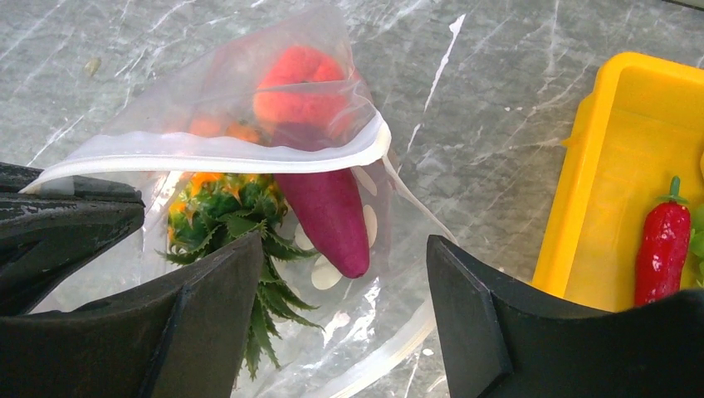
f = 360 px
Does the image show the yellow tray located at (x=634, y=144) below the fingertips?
no

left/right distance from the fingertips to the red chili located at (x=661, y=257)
right: 24.4 centimeters

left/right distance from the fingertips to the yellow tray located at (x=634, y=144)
right: 24.9 centimeters

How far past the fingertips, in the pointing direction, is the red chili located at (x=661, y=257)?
6.4 centimeters

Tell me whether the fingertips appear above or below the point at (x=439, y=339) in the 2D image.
above

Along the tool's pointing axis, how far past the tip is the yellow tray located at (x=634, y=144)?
15.7 centimeters

